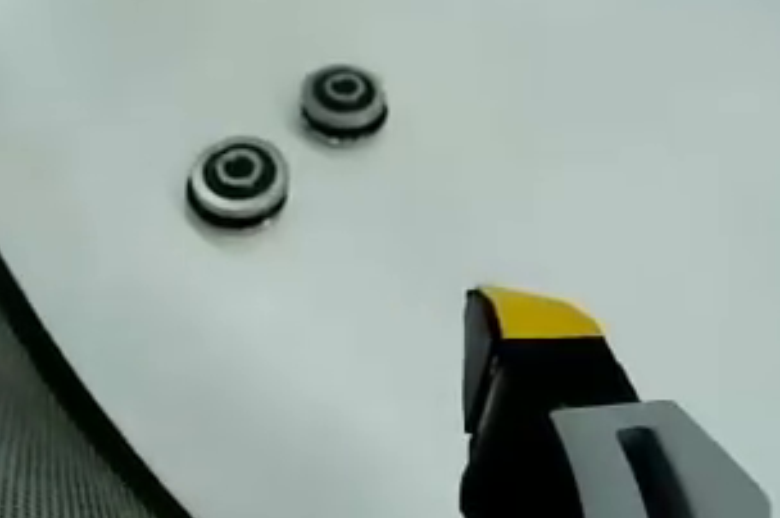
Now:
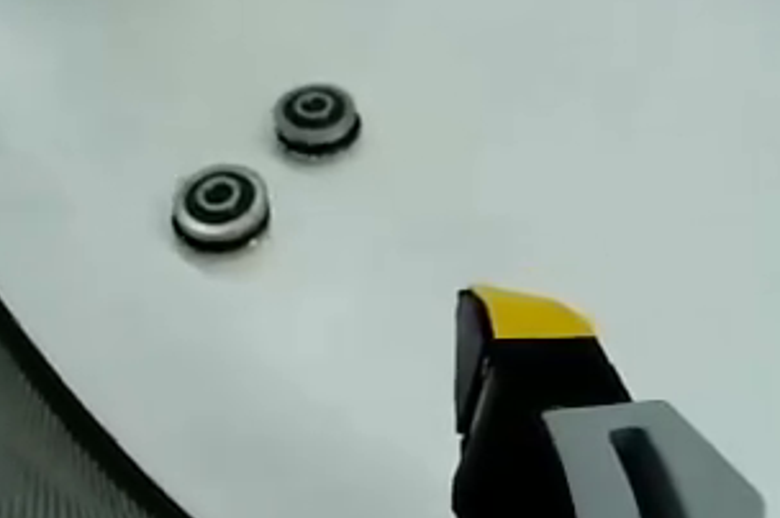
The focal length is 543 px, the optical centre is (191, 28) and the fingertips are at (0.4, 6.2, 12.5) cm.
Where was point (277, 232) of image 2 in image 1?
[292, 214]
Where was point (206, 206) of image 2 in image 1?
[225, 179]
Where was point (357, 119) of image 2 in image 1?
[385, 106]
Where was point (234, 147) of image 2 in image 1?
[258, 120]
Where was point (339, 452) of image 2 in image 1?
[331, 451]
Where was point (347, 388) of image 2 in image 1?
[346, 386]
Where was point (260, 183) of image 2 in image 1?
[281, 161]
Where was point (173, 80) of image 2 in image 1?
[197, 41]
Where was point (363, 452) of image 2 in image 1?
[354, 453]
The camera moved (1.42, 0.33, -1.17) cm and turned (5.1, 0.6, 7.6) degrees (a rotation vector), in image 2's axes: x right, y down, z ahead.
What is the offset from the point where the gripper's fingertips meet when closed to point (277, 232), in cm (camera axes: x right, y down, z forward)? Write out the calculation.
In image 1: (292, 214)
Lens distortion: small
With the camera's turn undone = (292, 214) rotated by (-5.1, -0.6, -7.6) degrees = (317, 254)
Disparity in x = 317 - 277 = 40 px
Pixels from centre = 317 - 191 = 126 px
Depth = (focal length * move right - pixels from centre * move ahead) / disparity = (543 * 1.42 - 126 * (-1.17)) / 40 = (771.06 - (-147.42)) / 40 = 918.48 / 40 = 23.0 cm
Right of the camera ~ 3.8 cm
Down from the camera ~ 9.2 cm
Offset = (right, down, depth) - fingertips = (3.8, 9.2, 23.0) - (0.4, 6.2, 12.5) = (3.4, 3.0, 10.5) cm
Would closing now pinch that exact spot? no
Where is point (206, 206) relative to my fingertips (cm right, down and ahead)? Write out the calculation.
In image 1: (225, 179)
Lens distortion: small
With the camera's turn undone = (225, 179) rotated by (-5.1, -0.6, -7.6) degrees = (244, 227)
Disparity in x = 244 - 206 = 38 px
Pixels from centre = 244 - 191 = 53 px
Depth = (focal length * move right - pixels from centre * move ahead) / disparity = (543 * 1.42 - 53 * (-1.17)) / 38 = (771.06 - (-62.01)) / 38 = 833.07 / 38 = 21.9 cm
Right of the camera ~ 0.6 cm
Down from the camera ~ 7.5 cm
Offset = (right, down, depth) - fingertips = (0.6, 7.5, 21.9) - (0.4, 6.2, 12.5) = (0.2, 1.3, 9.4) cm
Would closing now pinch that exact spot? no
